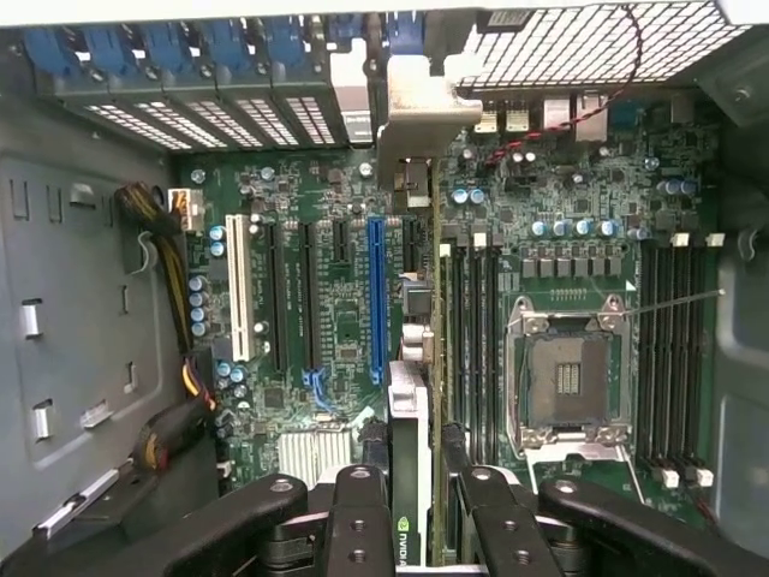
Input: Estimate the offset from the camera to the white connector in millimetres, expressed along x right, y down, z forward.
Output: (-85, -3, 276)
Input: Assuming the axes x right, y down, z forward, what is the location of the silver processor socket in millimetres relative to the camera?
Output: (114, 52, 290)
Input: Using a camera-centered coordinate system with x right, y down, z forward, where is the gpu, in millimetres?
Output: (8, 42, 132)
